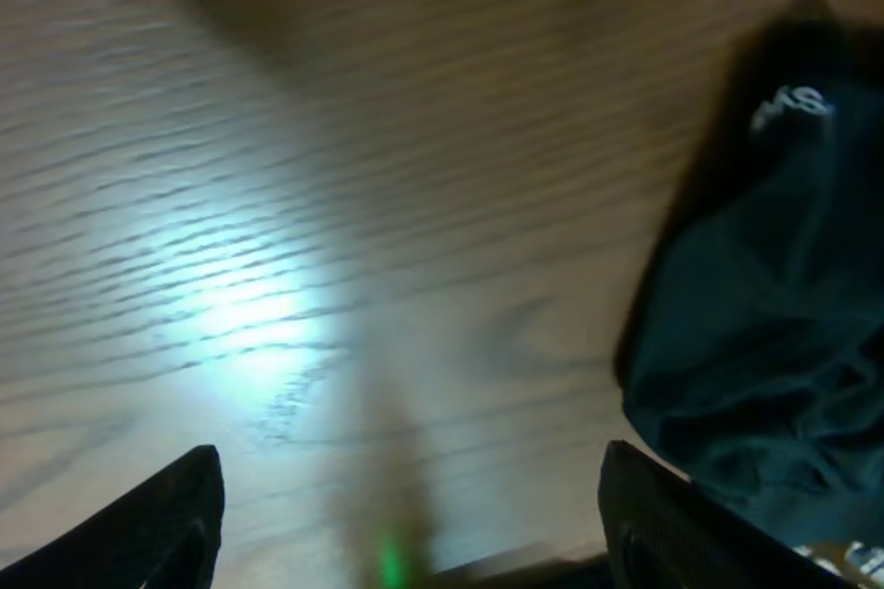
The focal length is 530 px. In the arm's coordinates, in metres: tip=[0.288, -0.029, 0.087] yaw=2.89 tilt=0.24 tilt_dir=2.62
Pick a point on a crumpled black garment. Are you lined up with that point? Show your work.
Crumpled black garment: pixel (789, 328)
Going straight down, the gripper lands at: (341, 258)
Gap right in the image ≈ 0.185 m
Gap up in the image ≈ -0.042 m
Image right, in the arm's axes = (cos(yaw), sin(yaw)) = (cos(2.89), sin(2.89)) = (-0.969, 0.249)
Image up, in the arm's axes = (-sin(yaw), cos(yaw)) = (-0.249, -0.969)
Move = gap right × image right + gap up × image up = 0.185 × (-0.969, 0.249) + (-0.042) × (-0.249, -0.969) = (-0.169, 0.087) m
Goal = tip + move = (0.288, -0.029) + (-0.169, 0.087) = (0.119, 0.058) m
Length of the move = √((-0.169)² + 0.087²) = 0.190 m
Lined up (within 0.02 m)? 0.190 ≥ 0.02, so no
